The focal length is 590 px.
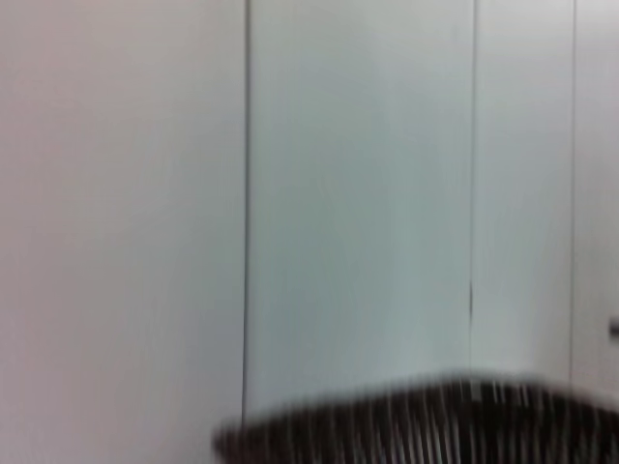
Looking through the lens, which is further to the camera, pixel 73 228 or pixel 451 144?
pixel 451 144

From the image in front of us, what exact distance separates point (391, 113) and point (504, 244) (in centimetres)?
29.5

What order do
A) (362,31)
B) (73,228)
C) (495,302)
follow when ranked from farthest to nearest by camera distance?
(495,302)
(362,31)
(73,228)

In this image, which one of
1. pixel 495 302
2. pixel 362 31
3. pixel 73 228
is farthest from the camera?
pixel 495 302

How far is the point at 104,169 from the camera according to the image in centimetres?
41.3

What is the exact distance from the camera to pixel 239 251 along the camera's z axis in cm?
50.1

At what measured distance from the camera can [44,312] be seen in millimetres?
390

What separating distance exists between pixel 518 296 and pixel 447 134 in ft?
0.923

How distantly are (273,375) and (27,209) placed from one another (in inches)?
10.25

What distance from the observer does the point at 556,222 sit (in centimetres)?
89.8

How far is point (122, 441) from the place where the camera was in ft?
1.428

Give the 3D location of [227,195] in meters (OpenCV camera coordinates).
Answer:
(-0.063, -0.032, 0.489)

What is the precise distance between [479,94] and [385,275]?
0.266 m

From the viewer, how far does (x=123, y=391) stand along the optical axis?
43.4 cm

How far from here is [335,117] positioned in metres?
0.564

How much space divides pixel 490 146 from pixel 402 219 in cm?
19.8

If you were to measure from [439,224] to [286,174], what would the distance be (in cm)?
25.2

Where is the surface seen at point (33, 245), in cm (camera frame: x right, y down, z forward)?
(-17.4, 0.7, 38.3)

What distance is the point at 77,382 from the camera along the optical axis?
1.340 ft

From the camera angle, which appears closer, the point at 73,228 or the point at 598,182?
the point at 73,228

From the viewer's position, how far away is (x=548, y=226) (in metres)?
0.882

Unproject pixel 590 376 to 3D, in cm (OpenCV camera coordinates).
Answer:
(49.0, 24.2, 101.4)

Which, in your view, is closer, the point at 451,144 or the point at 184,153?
the point at 184,153
